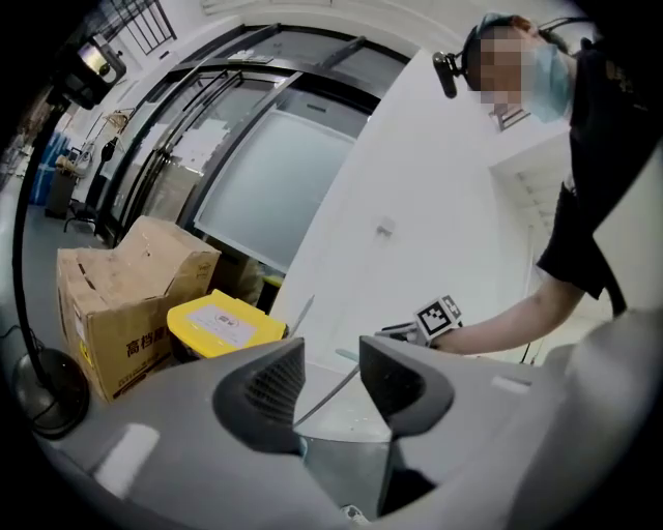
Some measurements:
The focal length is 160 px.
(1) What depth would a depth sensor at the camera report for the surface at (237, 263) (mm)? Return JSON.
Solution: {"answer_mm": 1240}
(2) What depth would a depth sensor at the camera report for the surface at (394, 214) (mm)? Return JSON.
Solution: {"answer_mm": 836}
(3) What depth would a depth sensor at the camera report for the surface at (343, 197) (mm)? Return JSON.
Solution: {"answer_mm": 789}
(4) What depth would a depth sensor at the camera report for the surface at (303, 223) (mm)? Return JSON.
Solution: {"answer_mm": 1081}
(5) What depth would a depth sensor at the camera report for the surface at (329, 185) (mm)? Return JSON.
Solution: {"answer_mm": 1105}
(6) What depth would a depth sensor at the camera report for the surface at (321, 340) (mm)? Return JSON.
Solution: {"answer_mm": 776}
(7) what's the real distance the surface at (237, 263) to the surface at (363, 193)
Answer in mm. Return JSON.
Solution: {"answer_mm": 1162}
